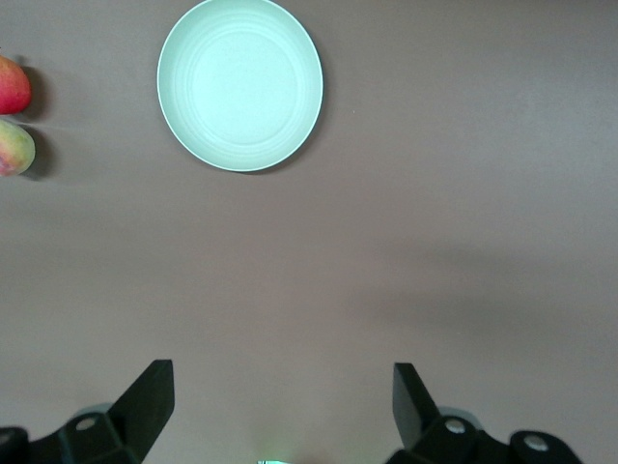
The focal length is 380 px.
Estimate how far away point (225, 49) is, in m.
0.512
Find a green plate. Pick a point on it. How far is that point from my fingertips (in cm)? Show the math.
Where the fingertips would meet: pixel (286, 369), depth ≈ 16.4 cm
Green plate: pixel (241, 84), depth ≈ 52.2 cm
Forward = object depth − fingertip depth = 52.2 − 16.4 = 35.8 cm
Right of the fingertips ≈ -8.7 cm
Down from the fingertips ≈ -26.8 cm
Total distance = √(forward² + right² + down²) = √(35.8² + (-8.7)² + (-26.8)²) = 45.6 cm
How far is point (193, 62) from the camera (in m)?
0.517
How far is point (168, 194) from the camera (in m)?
0.567
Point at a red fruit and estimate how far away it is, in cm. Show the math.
Position in the image: (15, 91)
Opposite edges: (15, 63), (15, 112)
Apparent span = 112 − 63 = 49 px
Actual span ≈ 6.5 cm
Depth = focal length × actual span ÷ apparent span = 380 × 6.5 ÷ 49 = 50.4 cm
